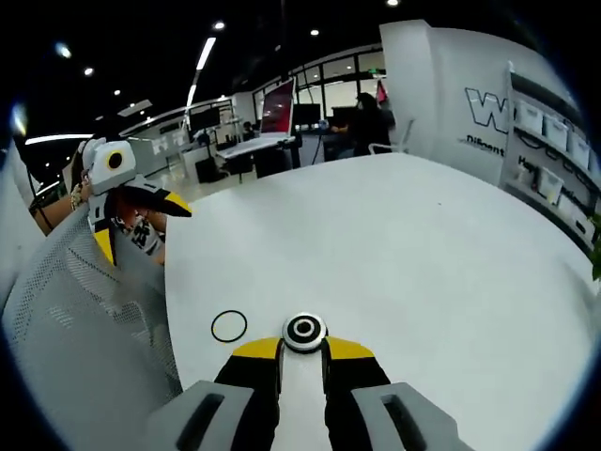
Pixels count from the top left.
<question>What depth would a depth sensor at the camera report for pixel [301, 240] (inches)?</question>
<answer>12.9</answer>
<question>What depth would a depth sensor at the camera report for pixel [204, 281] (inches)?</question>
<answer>10.2</answer>
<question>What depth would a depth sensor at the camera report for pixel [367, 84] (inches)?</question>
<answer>88.8</answer>
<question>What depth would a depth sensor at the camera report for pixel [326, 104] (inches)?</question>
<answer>122.6</answer>
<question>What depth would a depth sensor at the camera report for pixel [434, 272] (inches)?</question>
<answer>9.4</answer>
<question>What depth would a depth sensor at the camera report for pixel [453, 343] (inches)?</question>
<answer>5.8</answer>
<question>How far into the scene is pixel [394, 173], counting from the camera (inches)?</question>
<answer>24.9</answer>
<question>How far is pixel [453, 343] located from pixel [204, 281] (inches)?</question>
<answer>13.0</answer>
